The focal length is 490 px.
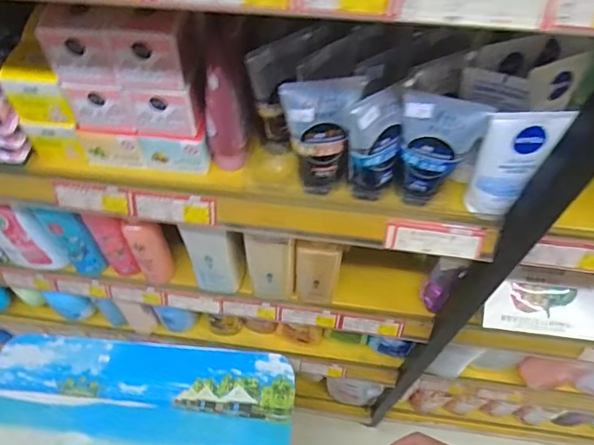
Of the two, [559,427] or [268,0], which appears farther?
[559,427]

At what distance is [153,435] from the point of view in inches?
35.75

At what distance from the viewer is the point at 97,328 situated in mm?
1063

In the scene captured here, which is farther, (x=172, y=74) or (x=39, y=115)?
(x=39, y=115)

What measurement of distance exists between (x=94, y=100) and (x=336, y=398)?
1051mm

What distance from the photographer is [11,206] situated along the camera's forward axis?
63.5cm

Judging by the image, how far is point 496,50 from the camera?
0.472 m

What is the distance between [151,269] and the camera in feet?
2.406

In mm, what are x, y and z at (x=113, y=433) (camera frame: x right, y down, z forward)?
(-344, 396, 904)

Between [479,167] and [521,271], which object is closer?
[479,167]

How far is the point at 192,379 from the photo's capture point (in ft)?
3.130

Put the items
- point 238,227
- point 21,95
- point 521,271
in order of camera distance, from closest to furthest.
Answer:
point 21,95
point 238,227
point 521,271

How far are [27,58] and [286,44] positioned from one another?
26.2cm

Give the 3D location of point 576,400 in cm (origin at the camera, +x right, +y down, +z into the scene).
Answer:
(57.8, 36.9, 104.3)

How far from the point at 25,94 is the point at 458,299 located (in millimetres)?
575

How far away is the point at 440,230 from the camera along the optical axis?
1.723 feet

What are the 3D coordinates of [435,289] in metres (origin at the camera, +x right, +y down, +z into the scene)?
(0.198, 0.096, 0.712)

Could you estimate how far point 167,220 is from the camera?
565 millimetres

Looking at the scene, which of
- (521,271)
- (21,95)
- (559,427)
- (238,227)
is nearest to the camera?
(21,95)

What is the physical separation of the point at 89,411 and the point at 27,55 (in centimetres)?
69.8

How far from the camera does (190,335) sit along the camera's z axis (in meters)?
1.024

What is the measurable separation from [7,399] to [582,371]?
1.089 m

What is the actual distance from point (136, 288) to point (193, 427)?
301 millimetres
